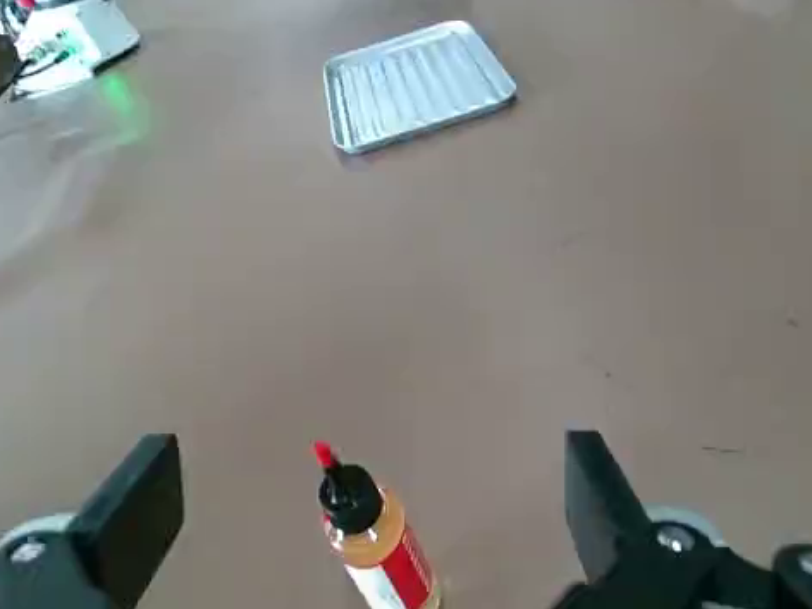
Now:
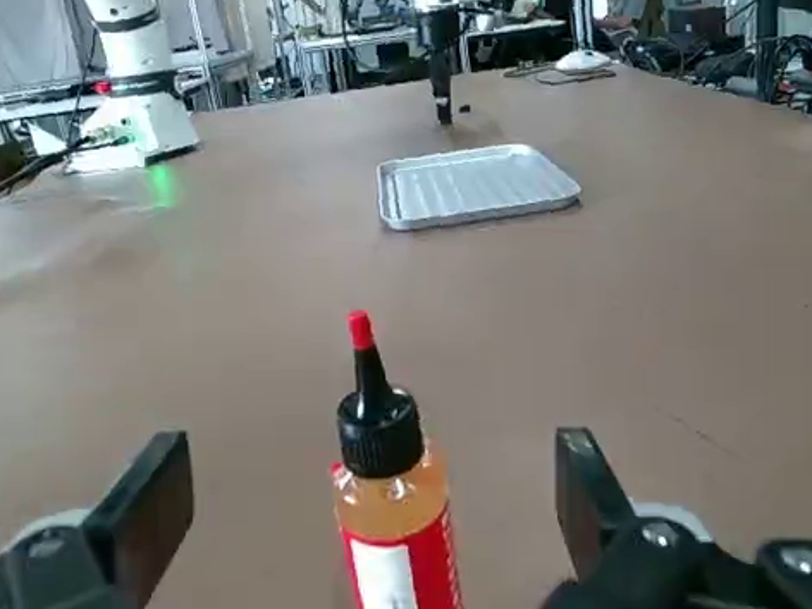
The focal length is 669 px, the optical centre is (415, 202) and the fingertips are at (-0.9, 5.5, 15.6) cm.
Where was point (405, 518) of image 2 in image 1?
[377, 552]
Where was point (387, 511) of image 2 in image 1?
[365, 551]
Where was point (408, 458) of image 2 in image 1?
[372, 516]
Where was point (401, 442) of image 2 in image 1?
[365, 511]
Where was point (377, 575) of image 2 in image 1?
[367, 583]
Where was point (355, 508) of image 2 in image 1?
[341, 552]
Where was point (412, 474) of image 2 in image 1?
[378, 522]
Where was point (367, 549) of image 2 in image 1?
[356, 570]
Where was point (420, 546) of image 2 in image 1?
[392, 563]
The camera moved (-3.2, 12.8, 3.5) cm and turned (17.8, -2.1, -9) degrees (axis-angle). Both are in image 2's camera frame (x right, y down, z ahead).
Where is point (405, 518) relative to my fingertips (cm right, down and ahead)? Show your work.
Same point in image 1: (377, 552)
Lens distortion: small
With the camera's turn undone = (377, 552) rotated by (-17.8, 2.1, 9) degrees = (308, 865)
Shift in y = 865 - 518 = 347 px
Pixels from centre = 865 - 202 = 663 px
Depth = (focal length * move down - pixels from centre * move ahead) / shift = (669 * 12.8 - 663 * 3.5) / 347 = (8563.2 - 2320.5) / 347 = 6242.7 / 347 = 18.0 cm
Right of the camera = (x - centre x) * depth / focal length = (405 - 415) * 18.0 / 669 = -0.3 cm
Down from the camera = (y - centre y) * depth / focal length = (518 - 202) * 18.0 / 669 = 8.5 cm
Offset = (right, down, depth) - fingertips = (-0.3, 8.5, 18.0) - (-0.9, 5.5, 15.6) = (0.6, 3.0, 2.4) cm
Between the fingers? no
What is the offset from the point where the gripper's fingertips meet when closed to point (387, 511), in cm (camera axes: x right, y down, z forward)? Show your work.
Same point in image 1: (365, 551)
Lens distortion: small
With the camera's turn undone = (365, 551) rotated by (-17.8, 2.1, 9) degrees = (293, 861)
Shift in y = 861 - 511 = 350 px
Pixels from centre = 861 - 202 = 659 px
Depth = (focal length * move down - pixels from centre * move ahead) / shift = (669 * 12.8 - 659 * 3.5) / 350 = (8563.2 - 2306.5) / 350 = 6256.7 / 350 = 17.9 cm
Right of the camera = (x - centre x) * depth / focal length = (387 - 415) * 17.9 / 669 = -0.7 cm
Down from the camera = (y - centre y) * depth / focal length = (511 - 202) * 17.9 / 669 = 8.3 cm
Offset = (right, down, depth) - fingertips = (-0.7, 8.3, 17.9) - (-0.9, 5.5, 15.6) = (0.2, 2.8, 2.3) cm
Between the fingers? no
